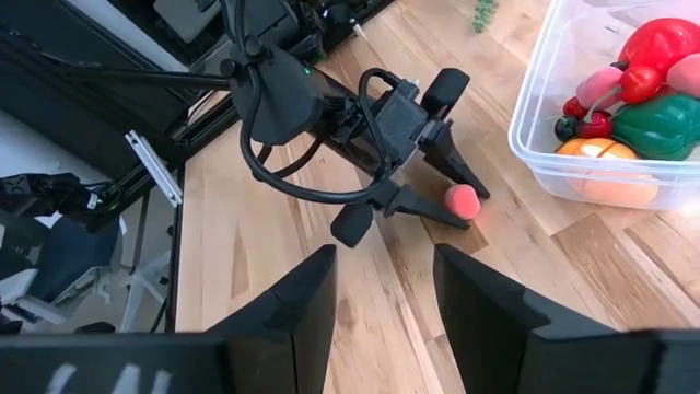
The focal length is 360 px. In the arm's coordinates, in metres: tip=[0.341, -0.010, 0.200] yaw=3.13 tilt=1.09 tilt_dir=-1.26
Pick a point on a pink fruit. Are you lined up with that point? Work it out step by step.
Pink fruit: at (602, 82)
Going straight down, the gripper lands at: (524, 372)
Gap right in the picture ≈ 0.117 m
Gap up in the picture ≈ 0.186 m
Picture right, in the arm's axes = (cos(yaw), sin(yaw)) = (cos(3.13), sin(3.13)) = (-1.000, 0.012)
Picture up, in the arm's axes = (-sin(yaw), cos(yaw)) = (-0.012, -1.000)
Move = gap right × picture right + gap up × picture up = 0.117 × (-1.000, 0.012) + 0.186 × (-0.012, -1.000) = (-0.119, -0.185) m
New position = tip + move = (0.341, -0.010) + (-0.119, -0.185) = (0.222, -0.195) m
Length of the move = √((-0.119)² + (-0.185)²) = 0.220 m
Lined up (within 0.02 m)? 0.220 ≥ 0.02, so no
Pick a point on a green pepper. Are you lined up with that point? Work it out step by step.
Green pepper: at (657, 125)
Going straight down, the gripper lands at: (524, 372)
Gap right in the picture ≈ 0.133 m
Gap up in the picture ≈ 0.137 m
Picture right, in the arm's axes = (cos(yaw), sin(yaw)) = (cos(3.13), sin(3.13)) = (-1.000, 0.012)
Picture up, in the arm's axes = (-sin(yaw), cos(yaw)) = (-0.012, -1.000)
Move = gap right × picture right + gap up × picture up = 0.133 × (-1.000, 0.012) + 0.137 × (-0.012, -1.000) = (-0.135, -0.135) m
New position = tip + move = (0.341, -0.010) + (-0.135, -0.135) = (0.206, -0.145) m
Length of the move = √((-0.135)² + (-0.135)²) = 0.191 m
Lined up (within 0.02 m)? 0.191 ≥ 0.02, so no
